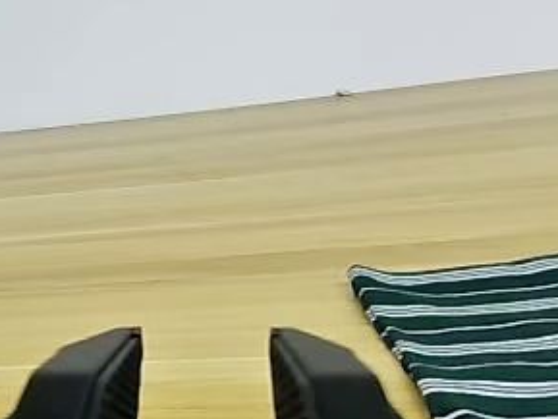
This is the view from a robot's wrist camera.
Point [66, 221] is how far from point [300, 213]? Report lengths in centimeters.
They're about 19.0 cm apart.

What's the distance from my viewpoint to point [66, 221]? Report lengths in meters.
The camera is 0.463 m from point [66, 221].

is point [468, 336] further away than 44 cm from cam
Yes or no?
No

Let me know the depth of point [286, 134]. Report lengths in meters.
About 0.646 m.

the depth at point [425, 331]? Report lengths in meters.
Around 0.286 m.

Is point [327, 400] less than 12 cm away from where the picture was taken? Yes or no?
Yes

